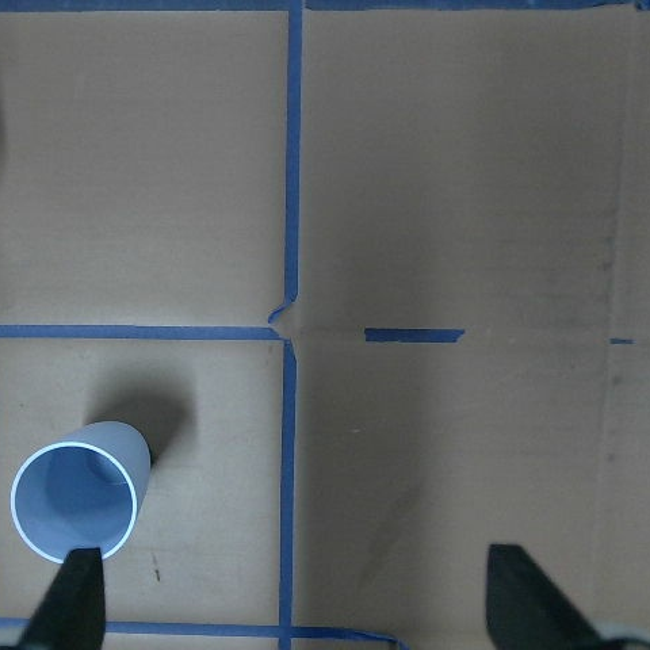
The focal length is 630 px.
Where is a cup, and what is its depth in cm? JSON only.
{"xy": [79, 488], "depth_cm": 46.7}
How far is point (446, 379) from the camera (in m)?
0.474
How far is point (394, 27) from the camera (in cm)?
44.9
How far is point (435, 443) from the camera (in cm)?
47.9
